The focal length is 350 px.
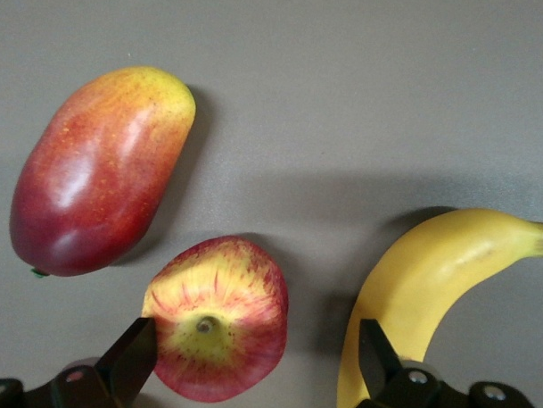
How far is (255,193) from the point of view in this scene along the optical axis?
20.6cm

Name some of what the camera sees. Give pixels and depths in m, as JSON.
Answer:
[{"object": "banana", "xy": [428, 293], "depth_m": 0.162}, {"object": "red-yellow mango", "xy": [98, 168], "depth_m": 0.158}, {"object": "apple", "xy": [218, 318], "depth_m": 0.147}]

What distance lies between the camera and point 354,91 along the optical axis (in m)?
0.199

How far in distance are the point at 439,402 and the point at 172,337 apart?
0.104 meters

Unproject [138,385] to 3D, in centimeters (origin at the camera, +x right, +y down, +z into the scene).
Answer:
(-5.2, 7.0, 13.4)

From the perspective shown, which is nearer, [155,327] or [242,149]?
[155,327]

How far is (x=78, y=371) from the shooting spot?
0.348 feet

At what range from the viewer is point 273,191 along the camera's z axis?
0.205 meters

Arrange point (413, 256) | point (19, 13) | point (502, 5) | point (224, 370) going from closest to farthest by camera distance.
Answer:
1. point (224, 370)
2. point (413, 256)
3. point (502, 5)
4. point (19, 13)

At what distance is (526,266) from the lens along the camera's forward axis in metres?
0.194

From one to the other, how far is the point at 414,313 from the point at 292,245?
0.247 ft

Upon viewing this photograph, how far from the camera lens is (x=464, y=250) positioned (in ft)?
0.534

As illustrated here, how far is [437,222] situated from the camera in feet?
0.581

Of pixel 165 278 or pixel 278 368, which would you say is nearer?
pixel 165 278

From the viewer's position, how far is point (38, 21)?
0.215 metres

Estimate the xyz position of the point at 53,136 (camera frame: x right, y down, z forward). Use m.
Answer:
(-0.100, -0.031, 0.160)

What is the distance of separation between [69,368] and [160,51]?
17.5 cm

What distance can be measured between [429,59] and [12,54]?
252 millimetres
